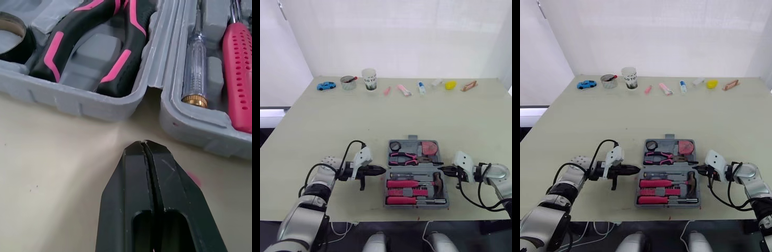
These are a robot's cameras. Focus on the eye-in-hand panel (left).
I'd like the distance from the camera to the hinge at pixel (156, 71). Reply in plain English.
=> The estimated depth of the hinge at pixel (156, 71) from the camera is 10.4 cm.
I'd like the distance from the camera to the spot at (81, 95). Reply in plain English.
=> The estimated depth of the spot at (81, 95) from the camera is 8.6 cm.
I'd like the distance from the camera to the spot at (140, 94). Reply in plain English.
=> The estimated depth of the spot at (140, 94) from the camera is 9.3 cm.
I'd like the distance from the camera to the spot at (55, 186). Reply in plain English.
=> The estimated depth of the spot at (55, 186) from the camera is 8.5 cm.
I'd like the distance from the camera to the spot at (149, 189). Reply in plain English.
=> The estimated depth of the spot at (149, 189) from the camera is 6.4 cm.
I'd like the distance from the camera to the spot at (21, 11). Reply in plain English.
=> The estimated depth of the spot at (21, 11) from the camera is 13.2 cm.
